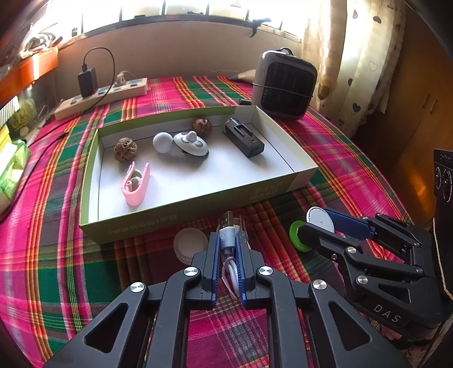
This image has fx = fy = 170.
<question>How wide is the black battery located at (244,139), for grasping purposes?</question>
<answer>roughly 1.1in</answer>
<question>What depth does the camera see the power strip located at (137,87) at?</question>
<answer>roughly 11.8in</answer>
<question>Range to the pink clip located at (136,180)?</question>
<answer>roughly 6.2in</answer>
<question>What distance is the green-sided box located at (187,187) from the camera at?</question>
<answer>roughly 7.0in</answer>
